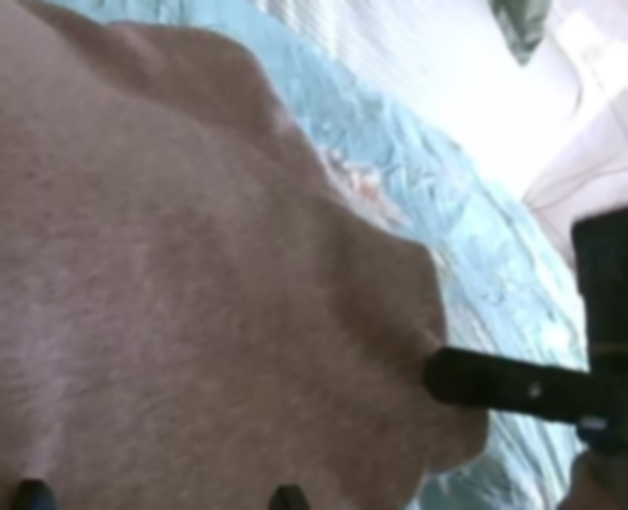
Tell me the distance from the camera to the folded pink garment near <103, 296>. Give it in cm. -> 14.0 cm
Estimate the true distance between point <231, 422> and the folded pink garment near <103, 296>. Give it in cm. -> 5.4 cm
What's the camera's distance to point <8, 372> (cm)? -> 10.5 cm
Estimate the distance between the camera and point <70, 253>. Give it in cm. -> 13.8 cm
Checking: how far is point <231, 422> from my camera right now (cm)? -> 15.4 cm
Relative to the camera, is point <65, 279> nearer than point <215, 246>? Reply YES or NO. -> YES
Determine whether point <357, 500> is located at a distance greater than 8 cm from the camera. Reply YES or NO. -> YES
